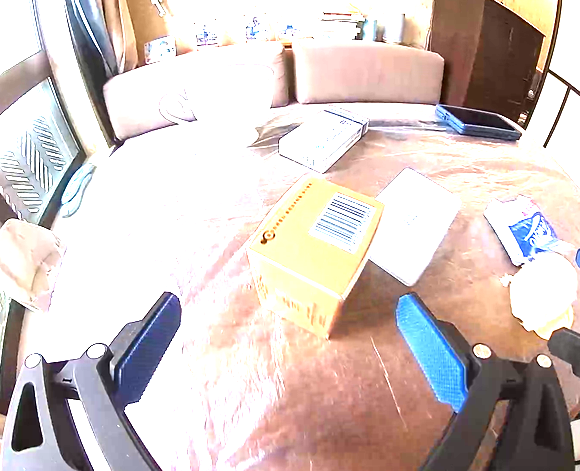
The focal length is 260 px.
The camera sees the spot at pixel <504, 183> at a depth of 0.23 metres.
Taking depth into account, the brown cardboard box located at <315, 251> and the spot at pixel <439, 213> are 0.11 metres apart.
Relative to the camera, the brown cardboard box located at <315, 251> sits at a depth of 0.11 metres.
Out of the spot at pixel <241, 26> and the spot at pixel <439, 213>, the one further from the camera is the spot at pixel <241, 26>.
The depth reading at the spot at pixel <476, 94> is 1.17 metres.
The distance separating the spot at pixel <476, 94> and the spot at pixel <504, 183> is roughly 1.55 metres.
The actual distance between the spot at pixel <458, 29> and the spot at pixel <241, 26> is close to 1.31 metres.
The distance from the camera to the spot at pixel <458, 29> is 0.98 metres.
